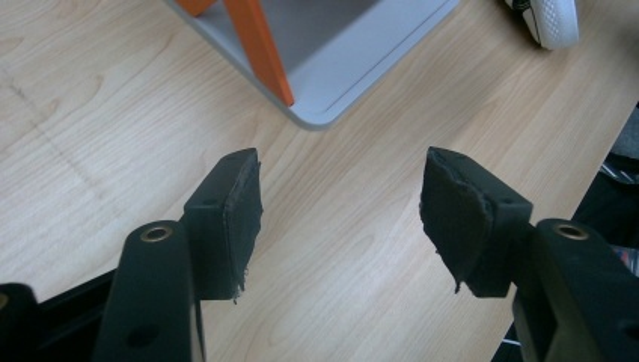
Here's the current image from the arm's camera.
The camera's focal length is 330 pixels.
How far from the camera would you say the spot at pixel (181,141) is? 24.0 cm
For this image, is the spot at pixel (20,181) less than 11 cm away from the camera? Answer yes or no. No
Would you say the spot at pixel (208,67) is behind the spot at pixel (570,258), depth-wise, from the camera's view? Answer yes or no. Yes
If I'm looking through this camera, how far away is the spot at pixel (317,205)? 24.8 cm
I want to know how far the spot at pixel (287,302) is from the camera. 22.2 cm
